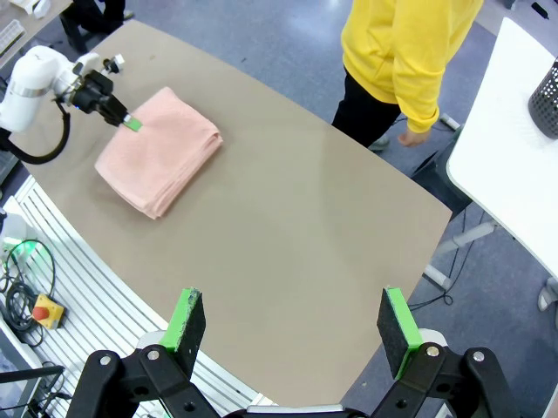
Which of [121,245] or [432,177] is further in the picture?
[432,177]

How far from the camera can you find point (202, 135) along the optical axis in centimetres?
67.0

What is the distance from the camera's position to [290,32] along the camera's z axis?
79.51 inches

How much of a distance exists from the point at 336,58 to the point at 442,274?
1536mm

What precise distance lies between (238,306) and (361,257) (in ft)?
0.92

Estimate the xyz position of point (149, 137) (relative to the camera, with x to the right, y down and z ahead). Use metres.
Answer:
(-0.298, -0.177, 0.663)

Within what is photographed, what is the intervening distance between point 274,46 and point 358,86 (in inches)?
52.67

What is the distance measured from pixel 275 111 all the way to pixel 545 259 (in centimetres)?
89.5

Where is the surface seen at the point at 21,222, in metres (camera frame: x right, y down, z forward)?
(-0.817, 0.024, 0.754)

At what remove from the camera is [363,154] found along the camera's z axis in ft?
2.43

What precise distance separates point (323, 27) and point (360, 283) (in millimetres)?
2101

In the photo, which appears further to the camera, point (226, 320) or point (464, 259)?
point (464, 259)

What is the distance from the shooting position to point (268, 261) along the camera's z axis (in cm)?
65.3

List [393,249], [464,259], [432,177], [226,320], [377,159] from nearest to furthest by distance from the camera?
[226,320] < [393,249] < [377,159] < [432,177] < [464,259]

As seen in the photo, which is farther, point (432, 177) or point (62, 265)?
point (432, 177)

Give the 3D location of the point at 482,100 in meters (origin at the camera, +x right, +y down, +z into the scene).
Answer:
(0.666, -0.376, 0.840)

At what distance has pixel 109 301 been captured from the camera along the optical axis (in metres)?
0.74

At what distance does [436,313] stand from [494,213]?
3.188 feet

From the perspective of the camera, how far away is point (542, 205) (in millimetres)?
740

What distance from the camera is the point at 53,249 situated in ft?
2.52

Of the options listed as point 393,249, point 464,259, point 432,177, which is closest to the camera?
point 393,249

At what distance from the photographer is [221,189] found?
697 millimetres

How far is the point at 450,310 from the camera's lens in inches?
59.12
